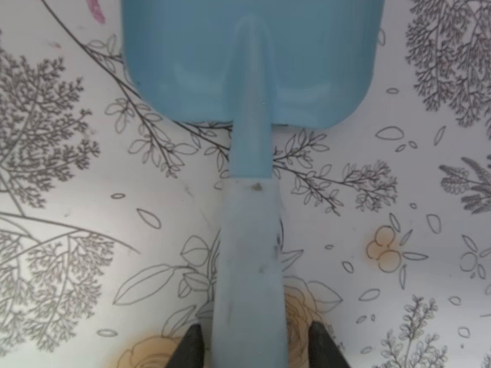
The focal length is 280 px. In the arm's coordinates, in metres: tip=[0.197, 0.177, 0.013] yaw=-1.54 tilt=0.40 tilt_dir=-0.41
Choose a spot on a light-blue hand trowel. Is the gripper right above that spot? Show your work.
Light-blue hand trowel: pixel (253, 2)
Where the gripper would land: (255, 340)
Error right in the picture ≈ -0.002 m
Error up in the picture ≈ 0.100 m
Picture right, in the arm's axes = (cos(yaw), sin(yaw)) = (cos(-1.54), sin(-1.54)) = (0.031, -1.000)
Picture up, in the arm's axes = (-sin(yaw), cos(yaw)) = (1.000, 0.031)
Move = error right × picture right + error up × picture up = -0.002 × (0.031, -1.000) + 0.100 × (1.000, 0.031) = (0.100, 0.005) m
New position = tip + move = (0.197, 0.177) + (0.100, 0.005) = (0.297, 0.182) m
Distance to move = √(0.100² + 0.005²) = 0.100 m
Lined up (within 0.02 m)? 0.100 ≥ 0.02, so no
